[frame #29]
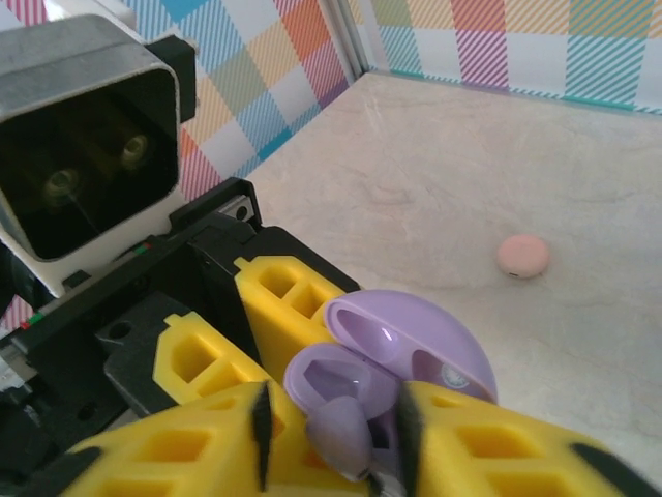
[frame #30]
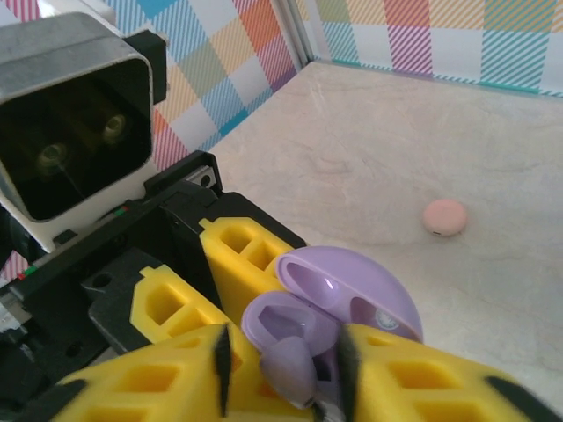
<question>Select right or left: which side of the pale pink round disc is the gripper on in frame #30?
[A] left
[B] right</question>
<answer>A</answer>
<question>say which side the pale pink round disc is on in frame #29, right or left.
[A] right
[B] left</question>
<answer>A</answer>
